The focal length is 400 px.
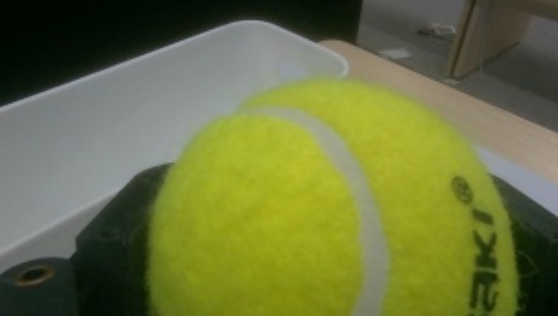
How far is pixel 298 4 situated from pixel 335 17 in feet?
0.509

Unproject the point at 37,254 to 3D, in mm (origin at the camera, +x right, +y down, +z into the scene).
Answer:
(-86, 34, 141)

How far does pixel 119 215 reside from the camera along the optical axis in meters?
0.072

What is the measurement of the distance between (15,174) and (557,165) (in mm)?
395

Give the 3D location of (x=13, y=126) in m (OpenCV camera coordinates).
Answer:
(-0.134, -0.016, 0.201)

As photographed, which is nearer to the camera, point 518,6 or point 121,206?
point 121,206

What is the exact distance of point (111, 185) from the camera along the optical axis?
0.255 m

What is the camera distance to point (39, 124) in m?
0.209

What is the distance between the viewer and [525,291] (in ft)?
0.240

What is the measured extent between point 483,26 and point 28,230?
68.37 inches

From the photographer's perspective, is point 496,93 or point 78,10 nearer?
point 78,10

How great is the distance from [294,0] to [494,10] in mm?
798

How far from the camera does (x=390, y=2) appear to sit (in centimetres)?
231.9

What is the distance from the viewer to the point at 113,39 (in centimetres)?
110.1

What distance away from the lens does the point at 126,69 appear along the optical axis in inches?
9.00

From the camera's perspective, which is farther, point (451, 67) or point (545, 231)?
point (451, 67)

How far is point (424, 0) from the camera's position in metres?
2.314
